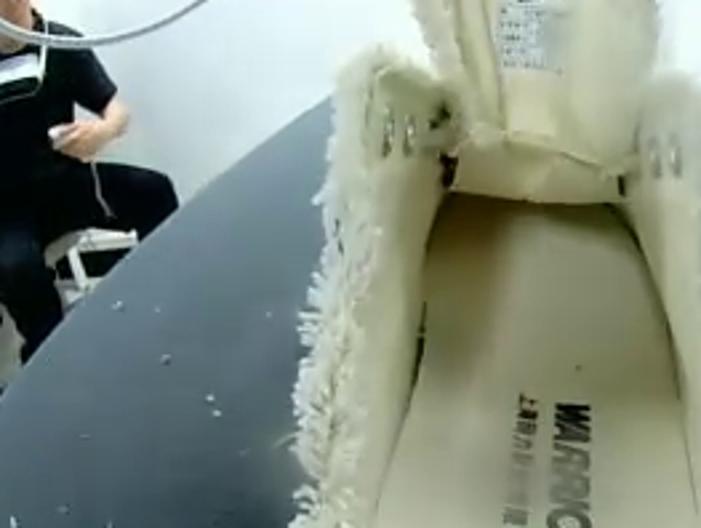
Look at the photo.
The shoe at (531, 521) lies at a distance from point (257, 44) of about 1708 millimeters.
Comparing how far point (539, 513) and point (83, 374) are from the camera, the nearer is point (539, 513).
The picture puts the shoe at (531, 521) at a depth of 96 millimeters.
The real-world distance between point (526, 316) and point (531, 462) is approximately 44 millimeters.
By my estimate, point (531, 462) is 108 millimeters from the camera.
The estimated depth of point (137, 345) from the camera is 226 millimeters.
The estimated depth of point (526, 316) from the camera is 141 millimeters.
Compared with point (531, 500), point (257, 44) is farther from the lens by 1509 millimeters.
